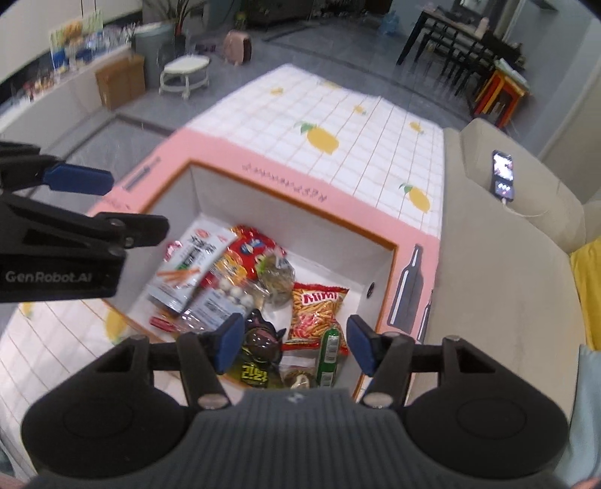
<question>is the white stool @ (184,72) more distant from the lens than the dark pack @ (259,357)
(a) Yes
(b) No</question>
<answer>a</answer>
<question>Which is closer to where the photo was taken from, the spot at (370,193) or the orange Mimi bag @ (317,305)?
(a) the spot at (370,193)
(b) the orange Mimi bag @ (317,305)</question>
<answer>b</answer>
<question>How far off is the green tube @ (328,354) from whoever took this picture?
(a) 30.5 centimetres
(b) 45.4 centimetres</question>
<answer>a</answer>
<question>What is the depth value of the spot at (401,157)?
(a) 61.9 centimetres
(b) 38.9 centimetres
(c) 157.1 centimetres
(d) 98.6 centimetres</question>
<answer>a</answer>
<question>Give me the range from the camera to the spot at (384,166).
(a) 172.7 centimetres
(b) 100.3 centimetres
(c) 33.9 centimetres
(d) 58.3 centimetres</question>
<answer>d</answer>
